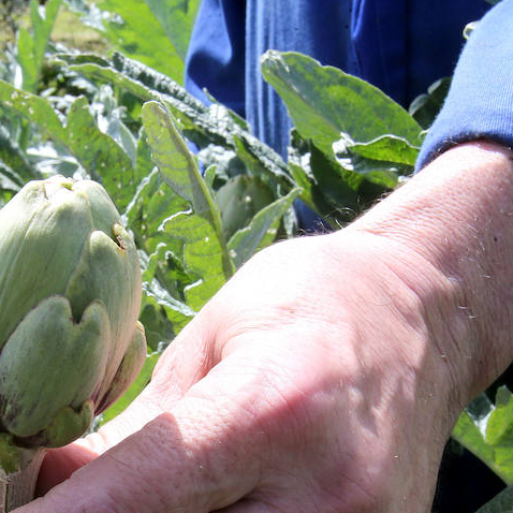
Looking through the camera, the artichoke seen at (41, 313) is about 18 in away.
